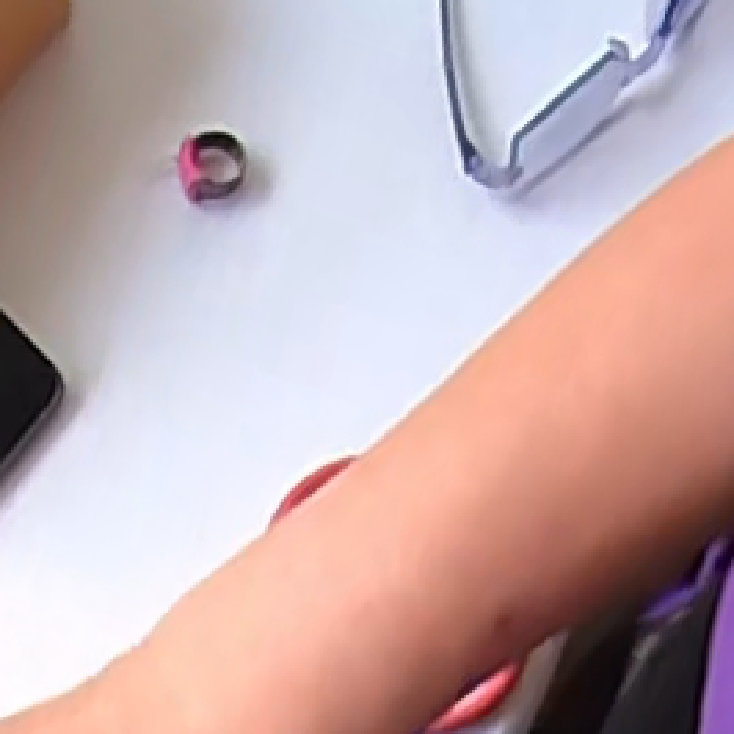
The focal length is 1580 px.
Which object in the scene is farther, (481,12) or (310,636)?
(481,12)

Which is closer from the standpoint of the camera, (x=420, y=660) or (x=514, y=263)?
(x=420, y=660)

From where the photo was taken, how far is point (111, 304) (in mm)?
493

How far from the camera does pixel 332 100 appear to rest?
519 millimetres

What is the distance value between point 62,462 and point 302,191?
117mm

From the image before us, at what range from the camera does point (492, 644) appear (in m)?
0.317

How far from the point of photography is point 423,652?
305 millimetres

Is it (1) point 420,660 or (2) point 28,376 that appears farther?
(2) point 28,376

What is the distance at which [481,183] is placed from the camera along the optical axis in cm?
50.4

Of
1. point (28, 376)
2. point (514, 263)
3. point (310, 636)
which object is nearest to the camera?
point (310, 636)

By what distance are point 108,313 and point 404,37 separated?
0.461ft

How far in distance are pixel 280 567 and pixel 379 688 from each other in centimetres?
3.0

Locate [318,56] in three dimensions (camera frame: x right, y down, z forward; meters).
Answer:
(-0.016, -0.103, 0.522)

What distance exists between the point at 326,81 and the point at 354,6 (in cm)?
3.3

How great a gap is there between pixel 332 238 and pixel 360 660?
237mm

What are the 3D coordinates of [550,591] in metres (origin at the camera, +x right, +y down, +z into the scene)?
(0.036, 0.044, 0.317)

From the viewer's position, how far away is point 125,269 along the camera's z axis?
0.497m

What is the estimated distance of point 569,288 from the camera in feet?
1.085

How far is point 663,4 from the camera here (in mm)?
517

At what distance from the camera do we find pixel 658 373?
0.315 metres

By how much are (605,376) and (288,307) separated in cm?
21.2

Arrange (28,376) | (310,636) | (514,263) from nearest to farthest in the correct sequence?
(310,636) → (28,376) → (514,263)

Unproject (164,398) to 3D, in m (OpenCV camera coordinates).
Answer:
(-0.064, 0.010, 0.499)
